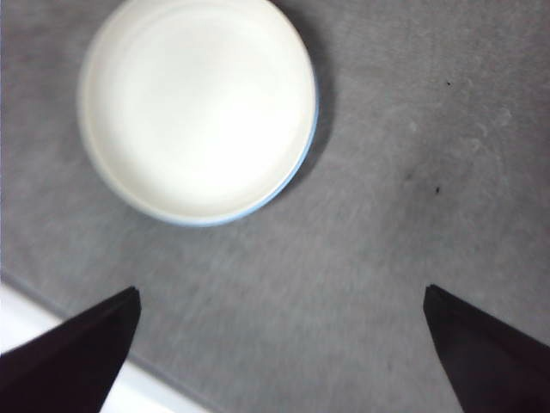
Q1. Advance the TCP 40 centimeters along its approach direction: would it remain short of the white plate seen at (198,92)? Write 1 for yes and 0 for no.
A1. 0

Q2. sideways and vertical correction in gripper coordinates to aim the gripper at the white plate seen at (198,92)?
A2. left 7.5 centimeters / up 4.1 centimeters

